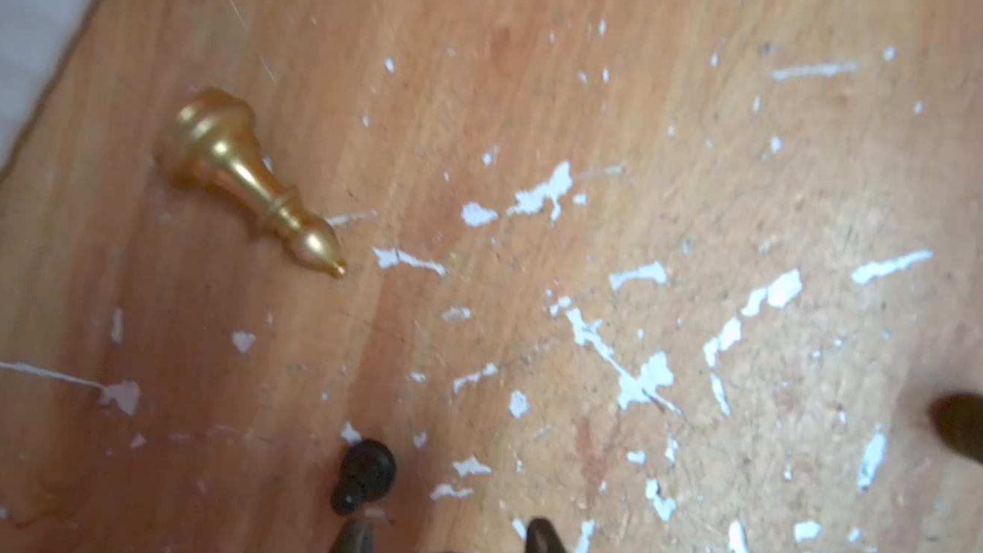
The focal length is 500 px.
Q1. From the camera's angle, does the gold pawn seen at 205,154 head right if it's pushed away from the dark pawn seen at 369,463?
A1. no

Q2. If a divider were set up midway between the dark pawn seen at 369,463 and the gold pawn seen at 205,154, which compartment would the dark pawn seen at 369,463 end up in, from the camera's view: left or right?
A2. right

